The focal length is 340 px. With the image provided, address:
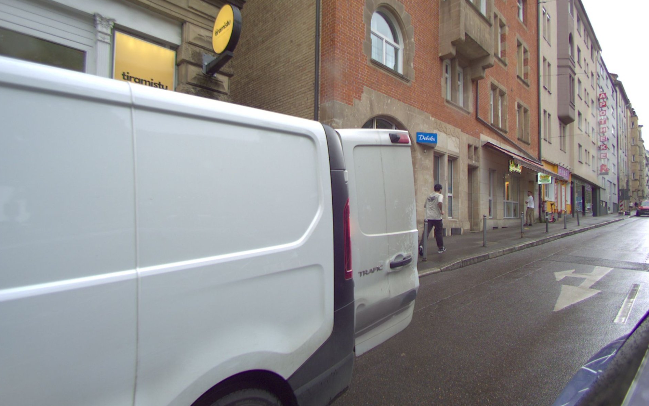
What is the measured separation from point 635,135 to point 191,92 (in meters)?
91.8

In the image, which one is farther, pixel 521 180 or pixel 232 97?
pixel 521 180

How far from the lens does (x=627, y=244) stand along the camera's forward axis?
476 inches

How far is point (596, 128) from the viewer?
35.1m

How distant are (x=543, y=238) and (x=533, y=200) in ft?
23.3

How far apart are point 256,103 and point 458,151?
13321 millimetres

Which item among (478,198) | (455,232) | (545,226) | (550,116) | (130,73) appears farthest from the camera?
(550,116)

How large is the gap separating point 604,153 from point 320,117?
44.6 meters

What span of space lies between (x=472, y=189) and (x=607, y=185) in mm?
37968

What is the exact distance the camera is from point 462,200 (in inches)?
537

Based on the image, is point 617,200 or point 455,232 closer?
point 455,232

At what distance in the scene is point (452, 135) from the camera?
13.1m

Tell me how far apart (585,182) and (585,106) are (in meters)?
6.38

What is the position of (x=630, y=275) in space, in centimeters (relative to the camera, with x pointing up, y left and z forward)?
(-143, -622, 701)

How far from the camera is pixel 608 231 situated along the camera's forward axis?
57.1 ft

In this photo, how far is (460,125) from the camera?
13.6 metres

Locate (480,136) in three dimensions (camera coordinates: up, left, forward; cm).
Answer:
(279, -681, 1493)

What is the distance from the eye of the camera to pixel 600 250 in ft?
34.4

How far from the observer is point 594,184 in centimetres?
3403

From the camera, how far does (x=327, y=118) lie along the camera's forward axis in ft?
6.10

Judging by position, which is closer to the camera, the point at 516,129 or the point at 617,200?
the point at 516,129

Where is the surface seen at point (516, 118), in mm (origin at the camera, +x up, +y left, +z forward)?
(4385, -10322, 18316)

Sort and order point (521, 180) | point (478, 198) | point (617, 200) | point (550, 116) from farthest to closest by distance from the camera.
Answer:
1. point (617, 200)
2. point (550, 116)
3. point (521, 180)
4. point (478, 198)
